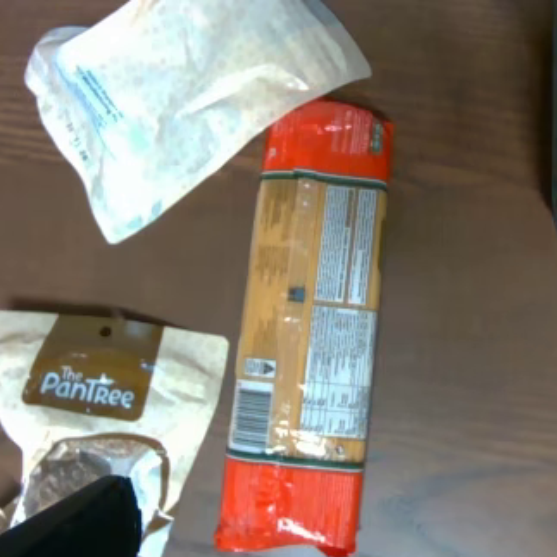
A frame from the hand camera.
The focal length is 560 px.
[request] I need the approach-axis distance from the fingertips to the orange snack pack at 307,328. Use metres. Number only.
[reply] 0.240
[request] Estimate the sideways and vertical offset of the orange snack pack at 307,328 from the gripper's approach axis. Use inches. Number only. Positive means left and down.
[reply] (1.3, 3.6)
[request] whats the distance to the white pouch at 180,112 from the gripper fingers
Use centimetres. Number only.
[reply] 33.8
